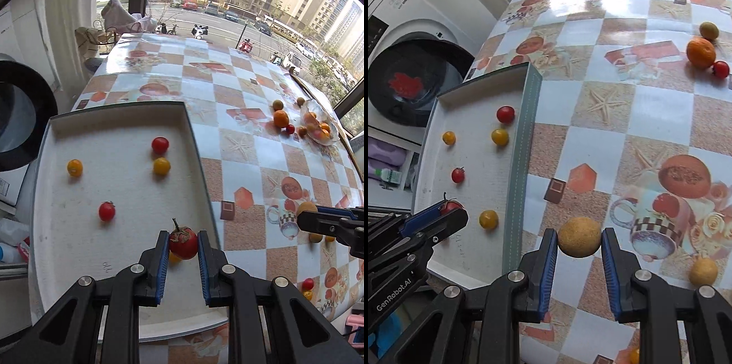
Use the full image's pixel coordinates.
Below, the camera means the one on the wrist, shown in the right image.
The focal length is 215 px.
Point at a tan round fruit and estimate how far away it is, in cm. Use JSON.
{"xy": [579, 237], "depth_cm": 11.4}
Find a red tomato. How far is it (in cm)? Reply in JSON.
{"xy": [721, 69], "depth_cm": 17.3}
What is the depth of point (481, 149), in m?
0.276
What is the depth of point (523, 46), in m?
0.300
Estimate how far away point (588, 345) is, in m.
0.183
